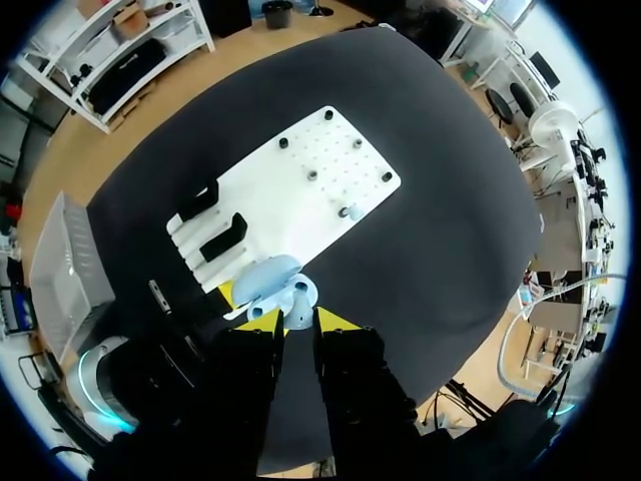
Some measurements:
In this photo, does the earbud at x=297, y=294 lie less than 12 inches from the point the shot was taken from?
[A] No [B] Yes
[B] Yes
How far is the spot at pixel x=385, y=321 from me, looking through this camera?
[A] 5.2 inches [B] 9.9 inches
[B] 9.9 inches
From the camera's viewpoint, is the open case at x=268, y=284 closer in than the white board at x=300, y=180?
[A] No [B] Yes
[B] Yes
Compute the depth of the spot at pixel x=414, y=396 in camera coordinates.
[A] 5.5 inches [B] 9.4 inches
[B] 9.4 inches
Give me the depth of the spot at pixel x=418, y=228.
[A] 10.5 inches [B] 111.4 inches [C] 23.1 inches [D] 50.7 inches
[A] 10.5 inches
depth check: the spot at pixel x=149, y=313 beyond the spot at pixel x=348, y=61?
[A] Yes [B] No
[B] No
